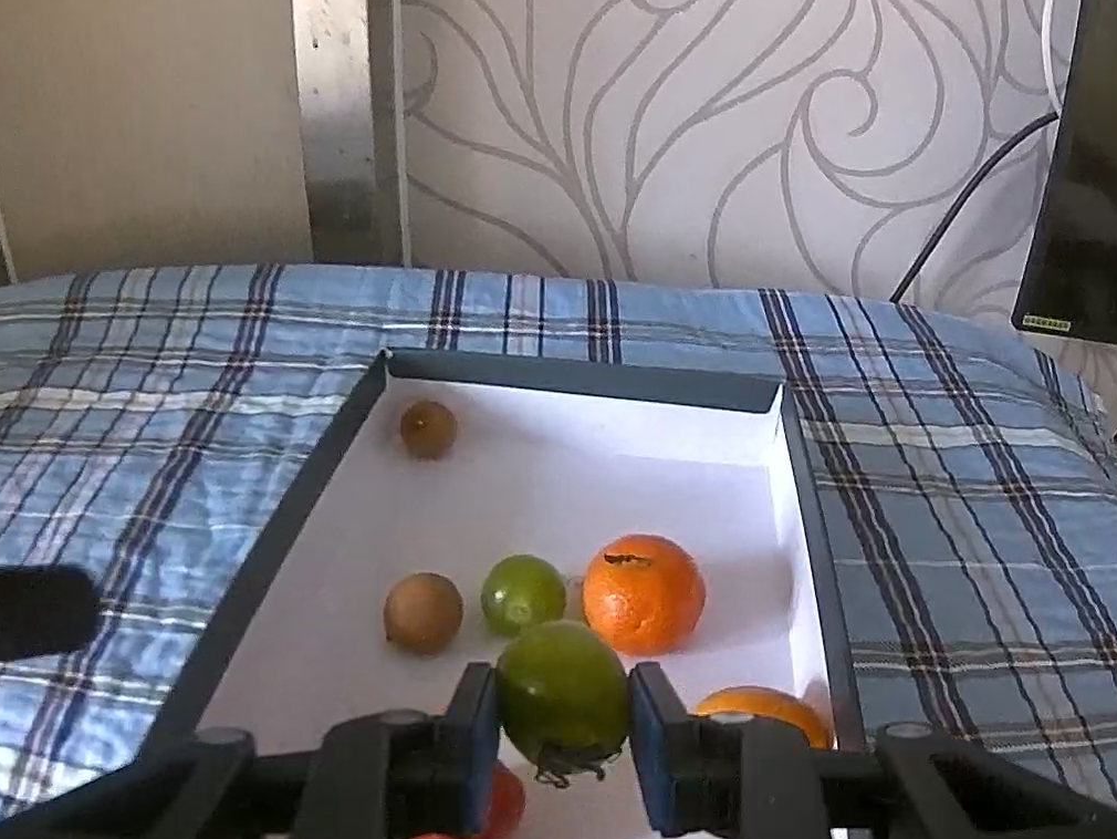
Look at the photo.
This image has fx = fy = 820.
If the large orange seen at x=640, y=587 stays put, which way does the brown fruit seen at x=425, y=607 go to reach it, right or left?
right
where is the brown fruit seen at x=425, y=607 relative to the green tomato seen at x=523, y=592 in camera left/right, up/down, forward/back terms? [cm] Count right and down and forward as positive.
(-3.0, +0.4, -0.4)
Compared with 5 cm, is the brown fruit seen at x=425, y=607 wider? True or false?
false
